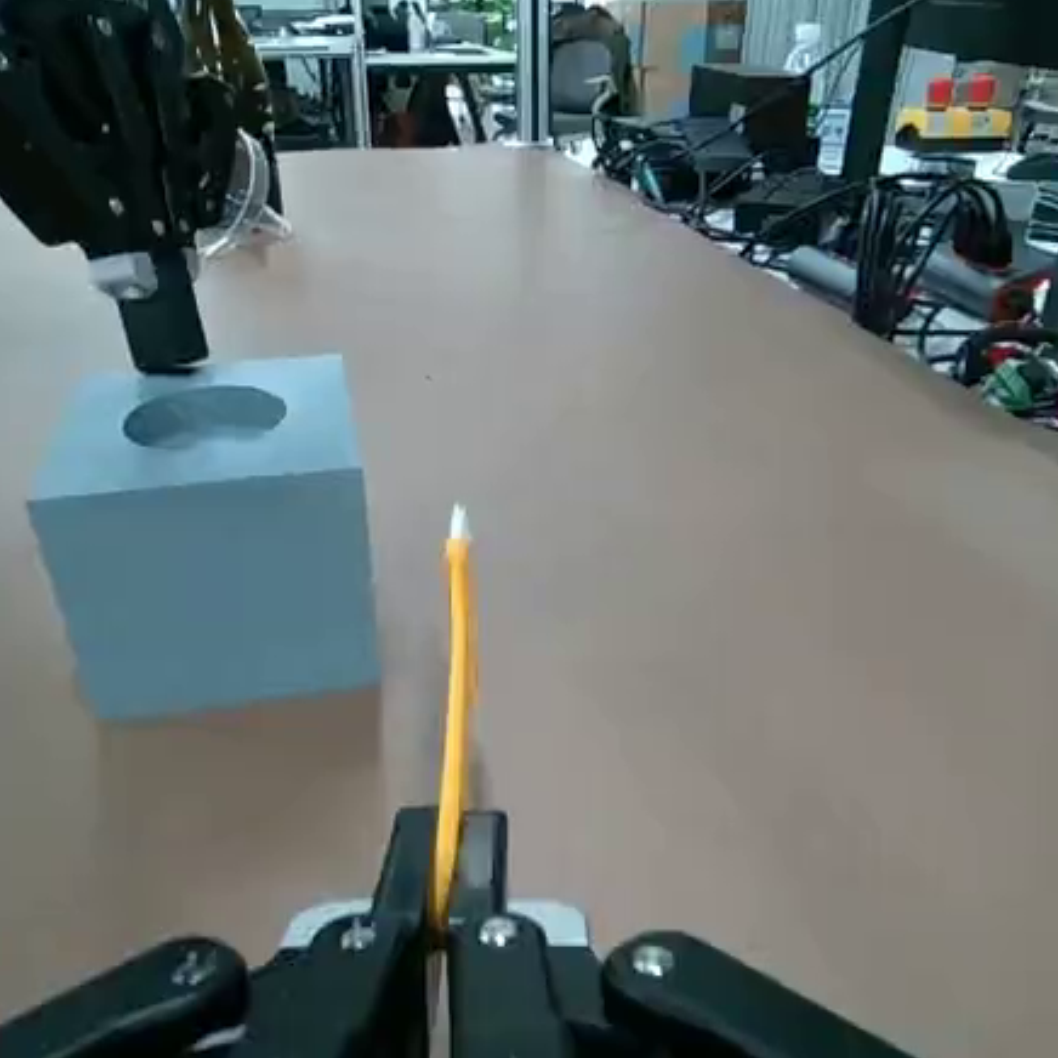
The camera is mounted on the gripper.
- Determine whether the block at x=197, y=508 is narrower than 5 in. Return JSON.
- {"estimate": true}
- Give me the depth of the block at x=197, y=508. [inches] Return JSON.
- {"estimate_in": 9.9}
